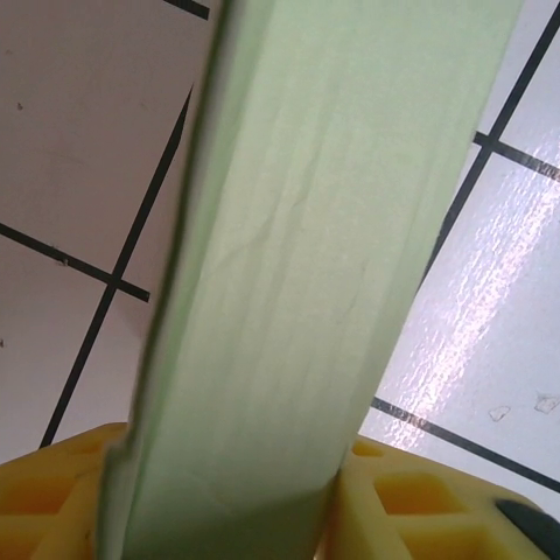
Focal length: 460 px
The paper box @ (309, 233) sits 0.05 meters from the gripper's fingertips.
